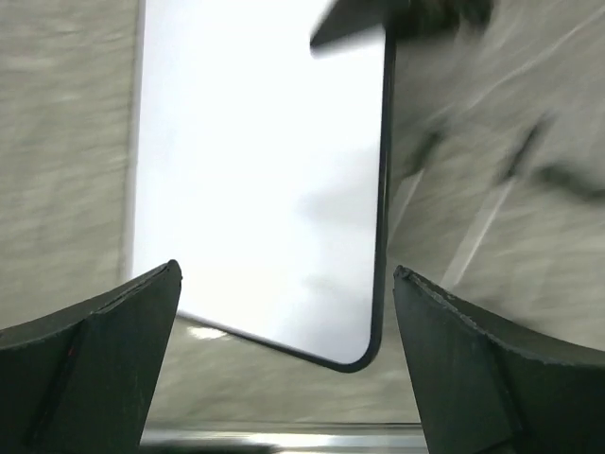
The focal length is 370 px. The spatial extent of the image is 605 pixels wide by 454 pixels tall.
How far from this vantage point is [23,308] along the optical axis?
16.15 inches

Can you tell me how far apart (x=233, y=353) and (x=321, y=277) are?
0.20 metres

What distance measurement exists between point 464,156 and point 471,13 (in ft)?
0.58

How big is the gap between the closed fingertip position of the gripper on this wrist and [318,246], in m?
0.08

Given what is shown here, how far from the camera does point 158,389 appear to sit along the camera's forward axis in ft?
1.29

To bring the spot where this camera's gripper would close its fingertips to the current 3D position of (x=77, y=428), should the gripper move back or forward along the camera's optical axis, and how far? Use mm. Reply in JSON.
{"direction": "back", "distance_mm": 68}

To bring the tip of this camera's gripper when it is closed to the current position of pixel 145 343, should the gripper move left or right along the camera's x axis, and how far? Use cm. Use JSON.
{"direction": "left", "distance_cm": 4.3}

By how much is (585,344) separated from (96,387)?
1.380 feet

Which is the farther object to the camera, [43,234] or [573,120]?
[43,234]

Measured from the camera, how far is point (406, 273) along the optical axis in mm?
136

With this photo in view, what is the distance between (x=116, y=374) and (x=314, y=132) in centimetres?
18.1

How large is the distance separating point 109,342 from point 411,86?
1.194 ft

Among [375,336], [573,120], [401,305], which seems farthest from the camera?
[573,120]

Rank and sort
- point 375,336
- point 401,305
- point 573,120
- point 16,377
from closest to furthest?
point 16,377, point 401,305, point 375,336, point 573,120

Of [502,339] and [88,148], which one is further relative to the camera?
[88,148]

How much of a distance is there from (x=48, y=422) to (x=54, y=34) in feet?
1.59

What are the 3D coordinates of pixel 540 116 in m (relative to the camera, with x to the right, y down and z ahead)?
(0.234, -0.110, 0.358)

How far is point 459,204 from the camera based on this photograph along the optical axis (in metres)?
0.36

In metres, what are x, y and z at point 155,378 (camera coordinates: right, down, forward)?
(-0.049, 0.051, 0.125)

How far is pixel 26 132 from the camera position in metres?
0.41

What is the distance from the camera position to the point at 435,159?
1.206ft

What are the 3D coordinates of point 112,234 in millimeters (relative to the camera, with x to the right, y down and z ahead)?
(-205, 5, 401)

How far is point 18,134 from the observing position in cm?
41.4

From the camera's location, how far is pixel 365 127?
21.5 centimetres

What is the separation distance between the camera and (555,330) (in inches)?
13.89

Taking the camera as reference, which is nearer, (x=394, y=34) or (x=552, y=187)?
(x=394, y=34)

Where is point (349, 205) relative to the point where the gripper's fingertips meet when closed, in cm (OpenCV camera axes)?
(3.4, -3.2, 7.0)
